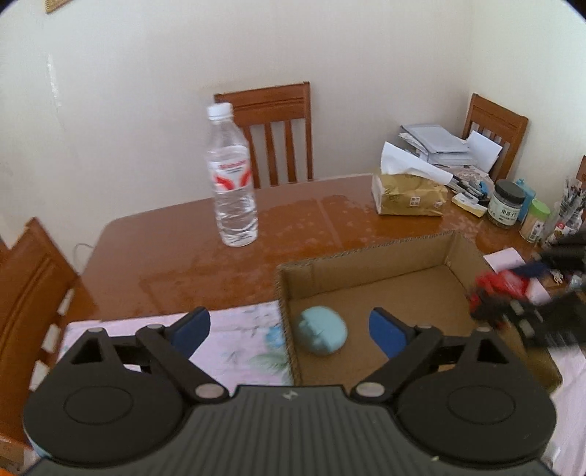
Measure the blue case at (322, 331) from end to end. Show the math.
Physical span: about 5.6 cm
Edges: (299, 316), (343, 345)
Span in pixels = sqrt((343 - 299)^2 + (345 - 316)^2) = 53 px
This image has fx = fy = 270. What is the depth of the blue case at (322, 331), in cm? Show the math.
Depth = focal length * physical span / span in pixels = 270 * 5.6 / 53 = 28.5 cm
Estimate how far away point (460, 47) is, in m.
0.90
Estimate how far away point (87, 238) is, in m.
1.23
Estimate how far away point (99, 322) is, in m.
0.32
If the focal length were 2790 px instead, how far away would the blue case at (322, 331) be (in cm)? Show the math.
Depth = focal length * physical span / span in pixels = 2790 * 5.6 / 53 = 294.8 cm
